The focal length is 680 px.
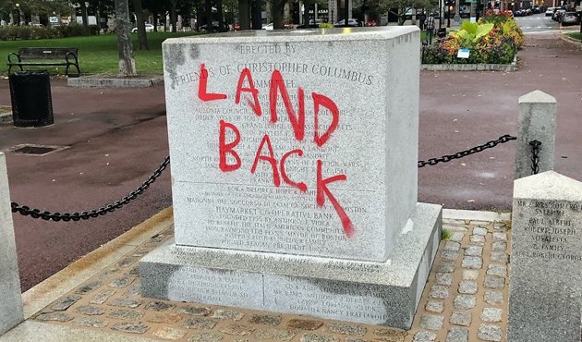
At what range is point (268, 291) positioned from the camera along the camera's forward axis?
4805 mm

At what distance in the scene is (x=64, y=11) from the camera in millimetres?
68375

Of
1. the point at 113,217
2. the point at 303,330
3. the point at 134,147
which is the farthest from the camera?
the point at 134,147

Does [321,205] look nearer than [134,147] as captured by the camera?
Yes

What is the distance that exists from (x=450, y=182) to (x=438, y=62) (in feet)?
53.7

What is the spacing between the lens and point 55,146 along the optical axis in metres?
11.3

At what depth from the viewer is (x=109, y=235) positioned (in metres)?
6.71

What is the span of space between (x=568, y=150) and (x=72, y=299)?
7.53 meters

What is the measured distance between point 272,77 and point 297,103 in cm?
26

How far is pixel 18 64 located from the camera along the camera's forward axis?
2041 centimetres

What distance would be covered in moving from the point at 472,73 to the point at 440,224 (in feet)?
55.6

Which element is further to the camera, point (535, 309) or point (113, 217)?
point (113, 217)

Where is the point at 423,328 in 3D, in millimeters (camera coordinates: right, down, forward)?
(871, 1034, 4465)

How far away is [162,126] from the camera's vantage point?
13055mm

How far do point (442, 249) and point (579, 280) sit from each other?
2300 mm

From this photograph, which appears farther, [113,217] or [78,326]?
[113,217]

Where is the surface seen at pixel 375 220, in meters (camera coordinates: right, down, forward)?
(0.59, 0.34, 4.71)

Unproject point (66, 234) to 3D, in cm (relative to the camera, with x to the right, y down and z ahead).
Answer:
(-224, 63, 676)

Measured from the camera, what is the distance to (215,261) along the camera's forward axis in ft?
16.4

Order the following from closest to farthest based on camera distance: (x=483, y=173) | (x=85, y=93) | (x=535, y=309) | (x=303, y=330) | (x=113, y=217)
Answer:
1. (x=535, y=309)
2. (x=303, y=330)
3. (x=113, y=217)
4. (x=483, y=173)
5. (x=85, y=93)

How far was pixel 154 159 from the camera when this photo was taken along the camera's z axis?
10.0 metres

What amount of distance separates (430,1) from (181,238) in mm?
55864

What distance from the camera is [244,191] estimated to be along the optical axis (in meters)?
4.98
